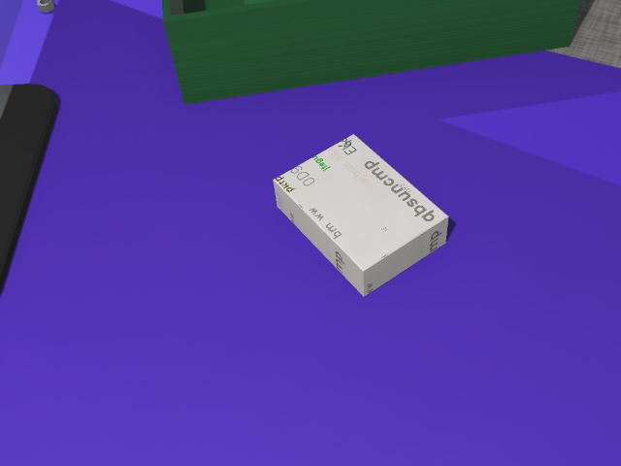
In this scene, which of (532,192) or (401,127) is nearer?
(532,192)

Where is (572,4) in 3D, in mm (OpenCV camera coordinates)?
(193, -168, 568)

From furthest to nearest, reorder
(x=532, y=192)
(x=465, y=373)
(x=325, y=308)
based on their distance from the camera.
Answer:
(x=532, y=192) > (x=325, y=308) > (x=465, y=373)

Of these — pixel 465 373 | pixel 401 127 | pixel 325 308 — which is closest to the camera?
pixel 465 373

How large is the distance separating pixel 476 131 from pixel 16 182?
0.32m

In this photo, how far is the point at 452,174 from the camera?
523mm

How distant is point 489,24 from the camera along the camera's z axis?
1.873ft

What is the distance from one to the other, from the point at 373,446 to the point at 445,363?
0.06 metres

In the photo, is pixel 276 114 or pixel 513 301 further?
pixel 276 114

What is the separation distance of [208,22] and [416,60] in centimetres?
16.1

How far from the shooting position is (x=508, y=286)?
1.519 feet

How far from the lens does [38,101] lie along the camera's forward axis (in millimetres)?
585

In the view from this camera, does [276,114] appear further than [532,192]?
Yes

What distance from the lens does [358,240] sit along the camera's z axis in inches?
18.02

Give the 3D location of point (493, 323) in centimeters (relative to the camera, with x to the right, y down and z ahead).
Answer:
(10.6, 5.2, 44.8)

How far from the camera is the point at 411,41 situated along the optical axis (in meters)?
0.57

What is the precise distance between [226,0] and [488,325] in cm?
37.5

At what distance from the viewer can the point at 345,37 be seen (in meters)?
0.56

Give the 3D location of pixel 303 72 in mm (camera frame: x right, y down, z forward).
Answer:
(-5, -120, 579)

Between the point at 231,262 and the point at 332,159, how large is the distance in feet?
0.30

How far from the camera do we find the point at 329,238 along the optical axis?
463mm

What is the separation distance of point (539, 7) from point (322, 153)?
0.673 ft

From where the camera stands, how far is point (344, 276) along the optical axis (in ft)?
1.55
